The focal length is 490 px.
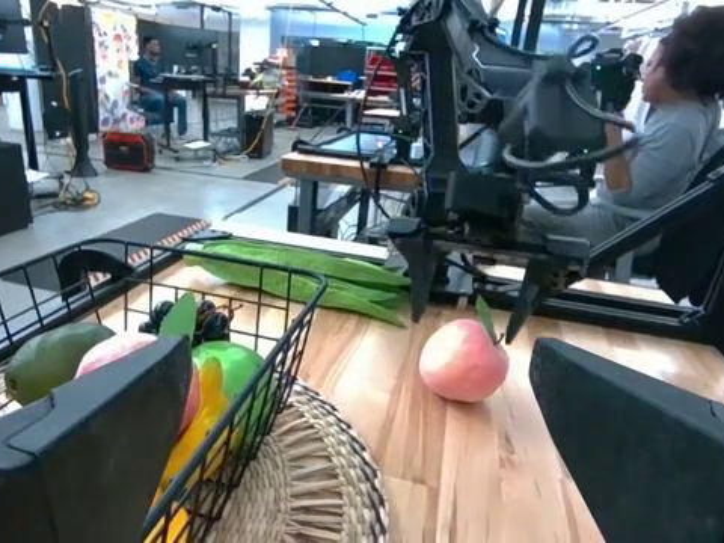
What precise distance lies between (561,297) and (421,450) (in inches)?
15.12

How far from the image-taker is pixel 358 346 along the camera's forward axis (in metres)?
0.55

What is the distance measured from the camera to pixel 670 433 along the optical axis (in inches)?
2.85

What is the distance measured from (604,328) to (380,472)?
0.42 m

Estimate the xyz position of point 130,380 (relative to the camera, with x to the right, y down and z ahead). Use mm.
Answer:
(-38, 18, 77)

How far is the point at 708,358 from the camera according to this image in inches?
24.09

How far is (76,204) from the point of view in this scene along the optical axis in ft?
11.40

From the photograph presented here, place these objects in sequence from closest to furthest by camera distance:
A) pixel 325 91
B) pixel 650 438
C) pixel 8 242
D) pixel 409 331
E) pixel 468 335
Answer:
pixel 650 438, pixel 468 335, pixel 409 331, pixel 8 242, pixel 325 91

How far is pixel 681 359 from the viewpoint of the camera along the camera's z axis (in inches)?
23.63

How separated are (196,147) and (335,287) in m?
4.97

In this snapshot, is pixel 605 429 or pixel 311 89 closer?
pixel 605 429

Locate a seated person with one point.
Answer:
[687,121]

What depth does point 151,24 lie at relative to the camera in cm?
495.4

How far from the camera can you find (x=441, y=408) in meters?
0.46

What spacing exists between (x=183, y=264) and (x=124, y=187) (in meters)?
3.91

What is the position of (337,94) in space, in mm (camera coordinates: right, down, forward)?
(-271, -1841, 5080)

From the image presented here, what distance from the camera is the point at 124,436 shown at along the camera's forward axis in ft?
0.24

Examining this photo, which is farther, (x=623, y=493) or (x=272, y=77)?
(x=272, y=77)
